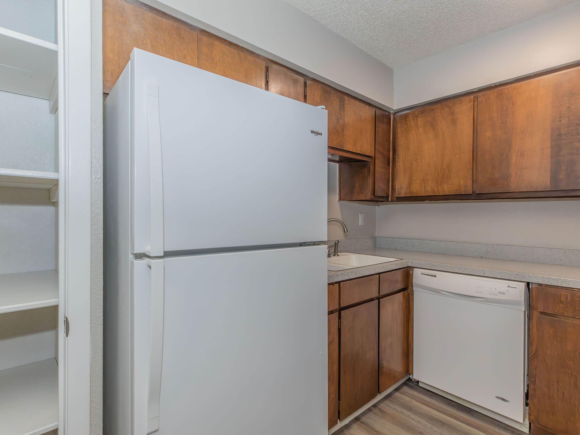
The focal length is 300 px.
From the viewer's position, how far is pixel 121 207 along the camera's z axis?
97 centimetres

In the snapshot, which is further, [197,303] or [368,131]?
[368,131]

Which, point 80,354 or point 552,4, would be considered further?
point 552,4

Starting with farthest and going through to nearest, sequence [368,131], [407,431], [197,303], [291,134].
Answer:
[368,131], [407,431], [291,134], [197,303]

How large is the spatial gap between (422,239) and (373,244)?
450mm

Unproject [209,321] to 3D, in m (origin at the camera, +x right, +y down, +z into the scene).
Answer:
(-0.26, 0.33, 0.95)

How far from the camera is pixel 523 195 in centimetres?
199

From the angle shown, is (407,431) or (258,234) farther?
(407,431)

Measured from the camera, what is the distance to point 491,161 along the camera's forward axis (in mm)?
2092

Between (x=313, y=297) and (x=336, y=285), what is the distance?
1.27 ft

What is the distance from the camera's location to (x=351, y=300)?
172cm

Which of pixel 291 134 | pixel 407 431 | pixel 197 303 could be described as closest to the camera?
pixel 197 303

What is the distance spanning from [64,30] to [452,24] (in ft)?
7.17

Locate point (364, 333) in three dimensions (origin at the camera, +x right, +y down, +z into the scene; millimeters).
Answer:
(446, 693, 1807)

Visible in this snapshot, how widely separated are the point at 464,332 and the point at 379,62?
2.11 metres

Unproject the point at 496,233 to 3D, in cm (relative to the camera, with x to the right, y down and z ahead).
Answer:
(156, 12, 231)

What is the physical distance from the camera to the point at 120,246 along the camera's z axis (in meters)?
0.99

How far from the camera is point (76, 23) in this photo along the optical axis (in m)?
0.94

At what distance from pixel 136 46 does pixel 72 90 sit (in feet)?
1.37

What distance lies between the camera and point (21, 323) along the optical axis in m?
1.17

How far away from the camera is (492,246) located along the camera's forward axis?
231 cm

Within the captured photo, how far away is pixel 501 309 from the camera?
5.74 ft

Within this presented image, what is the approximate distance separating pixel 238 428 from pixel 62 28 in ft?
4.68
